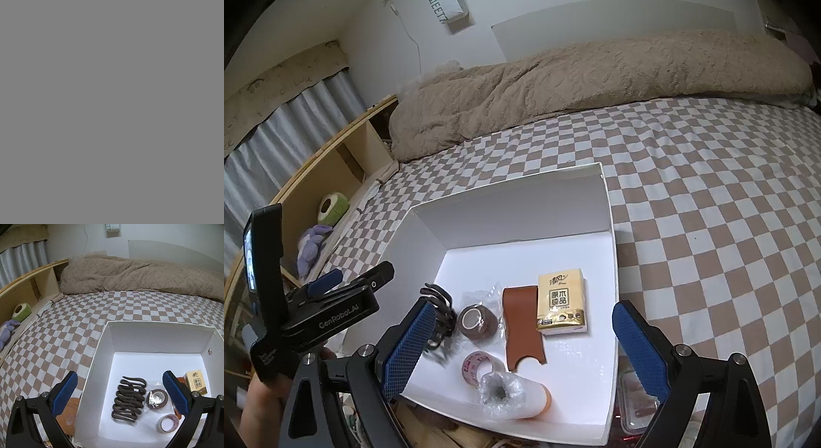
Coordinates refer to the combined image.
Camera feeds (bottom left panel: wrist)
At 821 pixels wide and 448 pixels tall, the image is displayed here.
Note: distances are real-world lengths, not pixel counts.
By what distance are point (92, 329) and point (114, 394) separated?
0.875 feet

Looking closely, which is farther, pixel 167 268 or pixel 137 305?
pixel 167 268

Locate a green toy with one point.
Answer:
(21,312)

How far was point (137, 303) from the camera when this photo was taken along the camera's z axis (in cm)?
52.5

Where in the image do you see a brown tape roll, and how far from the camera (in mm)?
(157,399), 183 mm

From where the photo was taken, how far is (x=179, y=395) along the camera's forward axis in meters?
0.063

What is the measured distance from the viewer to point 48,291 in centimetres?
76.7

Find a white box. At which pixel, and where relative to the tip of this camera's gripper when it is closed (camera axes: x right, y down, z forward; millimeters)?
[162,334], offset (117, -47, 119)

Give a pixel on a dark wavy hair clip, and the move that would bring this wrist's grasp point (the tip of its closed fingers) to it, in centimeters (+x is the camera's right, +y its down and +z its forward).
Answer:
[129,398], offset (2.4, 8.2, 5.6)

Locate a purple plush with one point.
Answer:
(6,333)

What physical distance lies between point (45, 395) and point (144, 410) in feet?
0.712

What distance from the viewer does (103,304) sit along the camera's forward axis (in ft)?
1.855

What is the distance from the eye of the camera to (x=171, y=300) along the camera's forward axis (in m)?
0.529

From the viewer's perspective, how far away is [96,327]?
42.4cm

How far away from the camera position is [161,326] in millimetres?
233

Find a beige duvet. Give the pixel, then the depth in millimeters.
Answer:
(146, 274), 622 millimeters

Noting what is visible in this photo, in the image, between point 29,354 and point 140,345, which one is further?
point 29,354

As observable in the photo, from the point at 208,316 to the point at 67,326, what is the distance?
72.2 cm

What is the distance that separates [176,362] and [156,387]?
102 millimetres

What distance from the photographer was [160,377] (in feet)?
0.796

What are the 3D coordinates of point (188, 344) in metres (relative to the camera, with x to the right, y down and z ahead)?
(0.219, 0.022, 0.247)

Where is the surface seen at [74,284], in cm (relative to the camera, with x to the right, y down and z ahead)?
(-28.3, -38.2, 69.2)

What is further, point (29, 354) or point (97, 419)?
point (29, 354)
